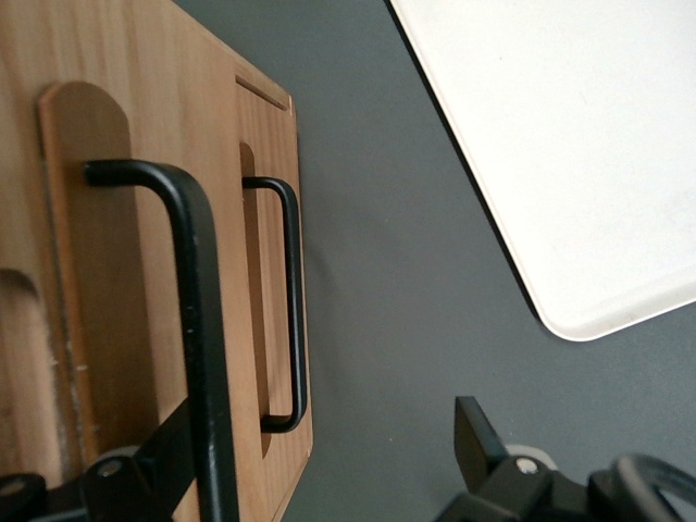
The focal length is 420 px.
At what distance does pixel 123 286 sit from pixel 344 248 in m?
0.262

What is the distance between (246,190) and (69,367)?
16.2 centimetres

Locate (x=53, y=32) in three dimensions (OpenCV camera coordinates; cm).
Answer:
(-8.7, -6.7, 12.1)

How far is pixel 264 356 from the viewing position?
0.284 metres

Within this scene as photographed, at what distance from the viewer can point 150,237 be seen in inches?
6.21

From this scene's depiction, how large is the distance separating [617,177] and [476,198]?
113 mm

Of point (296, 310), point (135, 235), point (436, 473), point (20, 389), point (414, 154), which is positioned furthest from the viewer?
point (436, 473)

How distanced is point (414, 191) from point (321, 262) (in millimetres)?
109

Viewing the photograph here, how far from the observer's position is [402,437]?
413 mm

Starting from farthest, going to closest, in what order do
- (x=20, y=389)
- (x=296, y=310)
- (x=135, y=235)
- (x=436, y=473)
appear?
1. (x=436, y=473)
2. (x=296, y=310)
3. (x=135, y=235)
4. (x=20, y=389)

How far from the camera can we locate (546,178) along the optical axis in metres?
0.351

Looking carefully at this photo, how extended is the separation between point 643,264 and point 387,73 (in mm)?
270

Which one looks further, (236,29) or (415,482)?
(415,482)

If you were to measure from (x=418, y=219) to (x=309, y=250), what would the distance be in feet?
0.349

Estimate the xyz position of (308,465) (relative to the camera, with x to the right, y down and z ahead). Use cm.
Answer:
(-4.7, 21.5, 43.8)

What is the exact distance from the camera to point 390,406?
0.411 meters

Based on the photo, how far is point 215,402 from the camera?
11.9 centimetres

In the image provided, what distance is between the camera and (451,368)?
39.4 centimetres

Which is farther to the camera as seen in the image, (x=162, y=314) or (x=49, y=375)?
(x=162, y=314)

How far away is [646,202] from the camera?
0.341 m

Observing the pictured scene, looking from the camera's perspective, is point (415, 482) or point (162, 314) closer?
point (162, 314)

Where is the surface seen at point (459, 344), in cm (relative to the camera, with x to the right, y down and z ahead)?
(9.9, 7.7, 38.9)

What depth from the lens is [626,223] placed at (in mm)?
346
